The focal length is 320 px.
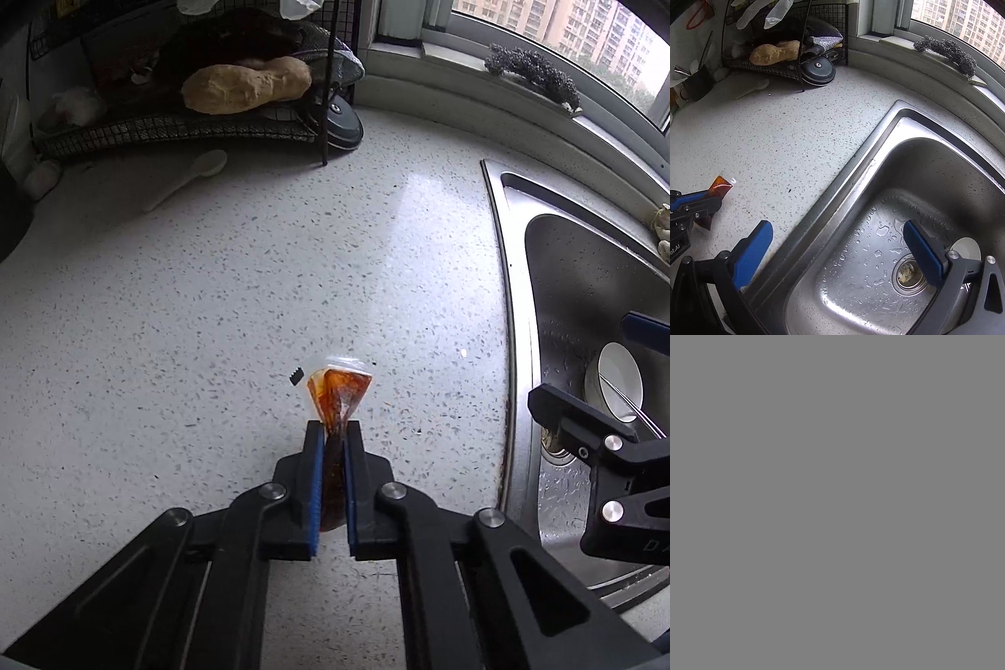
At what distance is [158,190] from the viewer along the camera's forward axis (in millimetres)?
210

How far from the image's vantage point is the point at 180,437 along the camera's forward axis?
138mm

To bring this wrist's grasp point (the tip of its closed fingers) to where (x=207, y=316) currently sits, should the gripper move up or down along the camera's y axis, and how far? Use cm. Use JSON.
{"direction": "up", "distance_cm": 5.1}

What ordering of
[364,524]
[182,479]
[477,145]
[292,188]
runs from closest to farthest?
[364,524] < [182,479] < [292,188] < [477,145]

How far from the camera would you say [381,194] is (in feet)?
0.706

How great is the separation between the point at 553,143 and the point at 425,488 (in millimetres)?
375

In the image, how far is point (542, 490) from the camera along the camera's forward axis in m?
0.137

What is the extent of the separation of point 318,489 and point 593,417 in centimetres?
10.1

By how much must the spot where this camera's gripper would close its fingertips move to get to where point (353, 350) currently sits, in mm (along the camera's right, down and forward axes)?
(12, -32, 34)

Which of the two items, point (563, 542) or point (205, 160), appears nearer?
point (563, 542)

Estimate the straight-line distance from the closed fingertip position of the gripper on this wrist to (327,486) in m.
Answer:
0.029

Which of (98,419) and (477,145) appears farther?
(477,145)

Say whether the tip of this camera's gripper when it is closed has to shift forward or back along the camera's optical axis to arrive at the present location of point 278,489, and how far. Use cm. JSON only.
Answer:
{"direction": "back", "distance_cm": 5.3}

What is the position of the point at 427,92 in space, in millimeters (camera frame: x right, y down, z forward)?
(96, -252, 246)

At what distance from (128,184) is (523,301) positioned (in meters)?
0.336

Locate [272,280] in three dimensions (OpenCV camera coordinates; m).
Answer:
(-0.036, -0.032, 0.178)

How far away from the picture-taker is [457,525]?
66 millimetres

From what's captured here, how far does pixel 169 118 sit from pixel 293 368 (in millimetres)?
233

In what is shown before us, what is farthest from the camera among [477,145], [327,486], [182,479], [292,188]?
[477,145]

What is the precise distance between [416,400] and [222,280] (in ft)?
0.418

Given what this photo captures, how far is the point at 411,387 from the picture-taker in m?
0.156

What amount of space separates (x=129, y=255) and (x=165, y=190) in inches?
2.62

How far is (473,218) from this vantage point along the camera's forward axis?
0.213 meters

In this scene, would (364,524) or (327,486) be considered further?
(327,486)

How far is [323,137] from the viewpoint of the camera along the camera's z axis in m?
0.202

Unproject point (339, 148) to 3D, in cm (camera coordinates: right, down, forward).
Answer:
(0.4, -15.4, 22.7)

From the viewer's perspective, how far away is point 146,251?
184 mm
